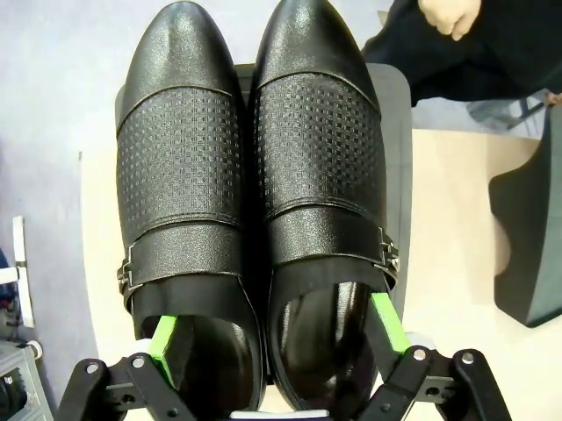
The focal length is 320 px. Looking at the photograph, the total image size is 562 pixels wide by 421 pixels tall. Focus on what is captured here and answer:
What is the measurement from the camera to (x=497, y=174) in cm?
34.3

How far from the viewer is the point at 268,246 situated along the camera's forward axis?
0.443 ft

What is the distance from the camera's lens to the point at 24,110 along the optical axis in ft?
3.689

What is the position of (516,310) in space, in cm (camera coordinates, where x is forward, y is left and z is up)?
(29.4, -28.2, -11.4)

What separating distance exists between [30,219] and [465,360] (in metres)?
1.571

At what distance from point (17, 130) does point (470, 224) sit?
1.745 metres

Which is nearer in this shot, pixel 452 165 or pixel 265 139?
pixel 265 139

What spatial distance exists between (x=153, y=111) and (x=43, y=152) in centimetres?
142.7

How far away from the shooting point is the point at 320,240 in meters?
0.125

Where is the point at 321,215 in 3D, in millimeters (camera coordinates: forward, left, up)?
(130, -17, 0)

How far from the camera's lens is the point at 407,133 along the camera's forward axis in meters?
0.217

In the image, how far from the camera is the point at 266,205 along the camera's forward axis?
142mm

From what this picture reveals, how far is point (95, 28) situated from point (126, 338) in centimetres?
152.7

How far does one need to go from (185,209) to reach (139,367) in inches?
2.63

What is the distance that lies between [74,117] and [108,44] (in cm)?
37.3

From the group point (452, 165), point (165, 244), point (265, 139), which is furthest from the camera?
point (452, 165)

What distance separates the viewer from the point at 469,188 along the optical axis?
1.112 ft

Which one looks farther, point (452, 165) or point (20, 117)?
point (20, 117)

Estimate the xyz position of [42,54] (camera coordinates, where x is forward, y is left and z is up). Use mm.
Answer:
(1134, 1205, 813)

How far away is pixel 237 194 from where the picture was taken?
142 mm

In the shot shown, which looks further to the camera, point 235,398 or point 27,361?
point 27,361

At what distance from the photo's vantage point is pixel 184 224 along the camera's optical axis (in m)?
0.126

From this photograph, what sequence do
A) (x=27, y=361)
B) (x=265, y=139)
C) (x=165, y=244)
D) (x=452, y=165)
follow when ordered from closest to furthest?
(x=165, y=244)
(x=265, y=139)
(x=452, y=165)
(x=27, y=361)
